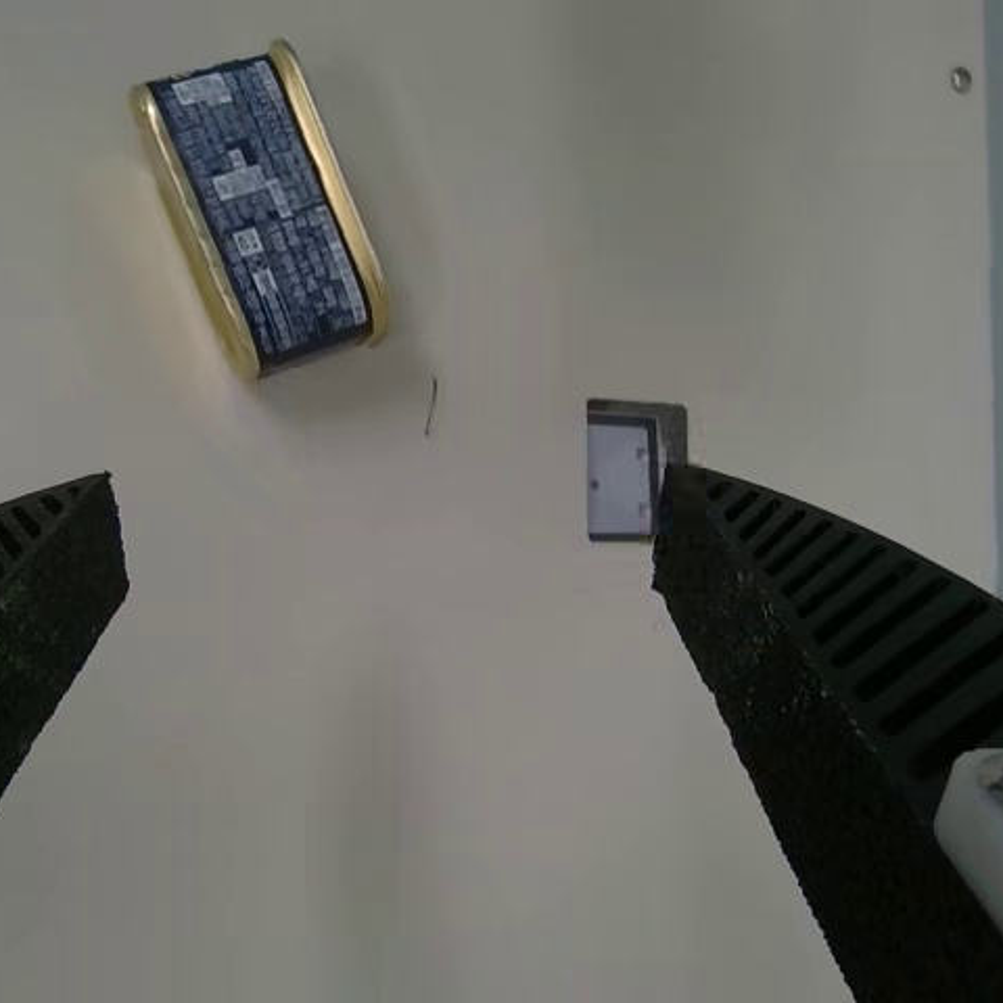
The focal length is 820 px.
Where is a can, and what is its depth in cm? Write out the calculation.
Position in the image: (255, 197)
Edges: (206, 70), (319, 353)
Apparent span = √((319 − 206)² + (353 − 70)²) = 305 px
Real span ≈ 9.6 cm
Depth = focal length × real span ÷ apparent span = 820 × 9.6 ÷ 305 = 25.8 cm
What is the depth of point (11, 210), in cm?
28.0
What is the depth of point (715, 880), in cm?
35.8
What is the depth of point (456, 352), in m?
0.334
